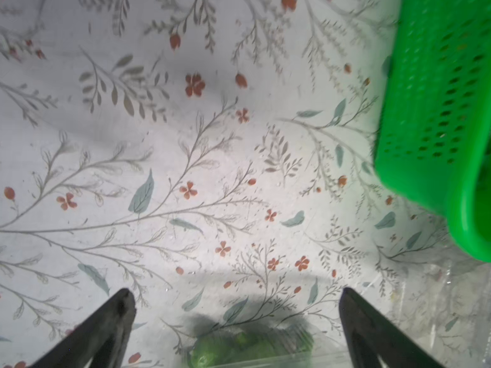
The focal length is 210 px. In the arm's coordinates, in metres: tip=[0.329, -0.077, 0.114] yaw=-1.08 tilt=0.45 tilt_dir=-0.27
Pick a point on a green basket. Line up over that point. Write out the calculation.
Green basket: pixel (461, 27)
Going straight down, the gripper lands at: (199, 222)
Offset right in the picture: about 0.189 m
Offset up in the picture: about 0.143 m
Picture right, in the arm's axes = (cos(yaw), sin(yaw)) = (cos(-1.08), sin(-1.08)) = (0.471, -0.882)
Picture up, in the arm's axes = (-sin(yaw), cos(yaw)) = (0.882, 0.471)
Move = offset right * picture right + offset up * picture up = 0.189 * (0.471, -0.882) + 0.143 * (0.882, 0.471) = (0.215, -0.099) m
Target = tip + move = (0.329, -0.077) + (0.215, -0.099) = (0.544, -0.176) m
Length of the move = sqrt(0.215^2 + (-0.099)^2) = 0.237 m
Lined up to begin with (within 0.02 m)? 0.237 >= 0.02, so no
